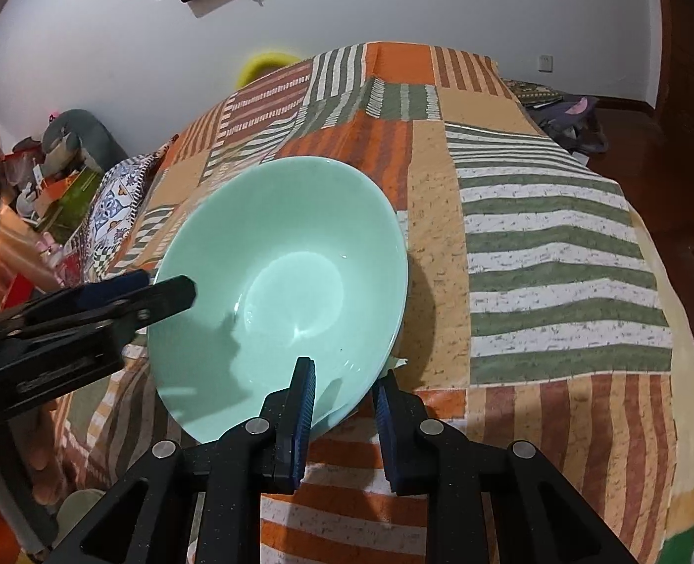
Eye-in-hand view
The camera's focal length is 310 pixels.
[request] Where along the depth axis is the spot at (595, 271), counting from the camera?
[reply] It's 4.7 inches away.
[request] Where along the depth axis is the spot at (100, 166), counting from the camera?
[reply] It's 42.1 inches away.
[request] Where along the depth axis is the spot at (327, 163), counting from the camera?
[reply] It's 5.9 inches away.
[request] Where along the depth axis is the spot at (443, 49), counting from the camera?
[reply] It's 16.3 inches away.
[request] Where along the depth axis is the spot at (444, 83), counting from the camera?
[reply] It's 14.2 inches away.
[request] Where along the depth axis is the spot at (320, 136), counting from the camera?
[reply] It's 12.4 inches away.
